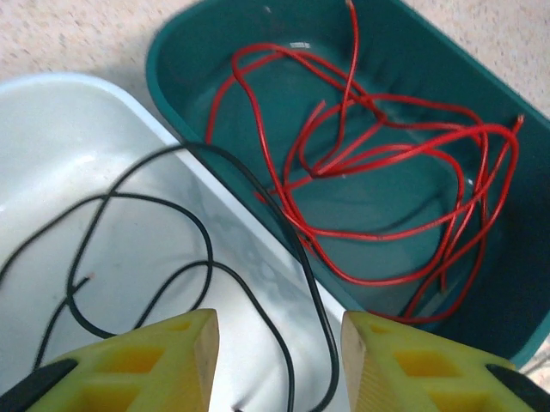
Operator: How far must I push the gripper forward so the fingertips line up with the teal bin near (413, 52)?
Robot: 17.5 centimetres.
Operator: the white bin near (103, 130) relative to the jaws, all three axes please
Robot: 10.3 centimetres to the left, 2.4 centimetres up, 12.2 centimetres forward.
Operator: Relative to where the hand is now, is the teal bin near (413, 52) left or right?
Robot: Right.
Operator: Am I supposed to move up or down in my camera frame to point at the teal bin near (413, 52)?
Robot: Up.
